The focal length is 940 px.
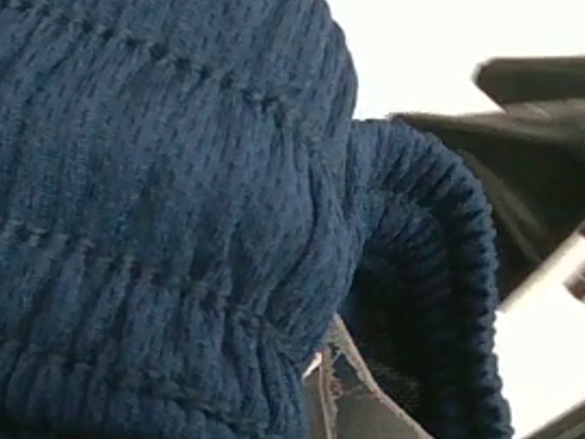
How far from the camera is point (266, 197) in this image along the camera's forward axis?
0.089 m

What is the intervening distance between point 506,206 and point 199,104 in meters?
0.232

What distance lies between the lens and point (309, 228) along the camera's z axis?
93 millimetres

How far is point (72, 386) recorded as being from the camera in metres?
0.081

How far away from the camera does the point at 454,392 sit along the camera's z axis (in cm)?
14.0

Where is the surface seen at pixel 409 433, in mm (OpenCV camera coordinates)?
(11, 21, 92)

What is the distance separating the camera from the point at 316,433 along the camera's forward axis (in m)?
0.090

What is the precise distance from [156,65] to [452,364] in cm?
7.2

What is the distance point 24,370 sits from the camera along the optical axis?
0.081m

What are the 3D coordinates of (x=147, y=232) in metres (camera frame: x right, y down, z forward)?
(-0.013, 0.001, 0.085)

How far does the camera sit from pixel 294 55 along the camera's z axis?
0.322ft

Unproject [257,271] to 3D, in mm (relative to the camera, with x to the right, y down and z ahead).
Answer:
(-3, 5, 89)

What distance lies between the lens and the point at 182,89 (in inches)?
3.51

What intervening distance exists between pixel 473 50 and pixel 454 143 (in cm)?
26.5

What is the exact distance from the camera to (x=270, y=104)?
0.310ft
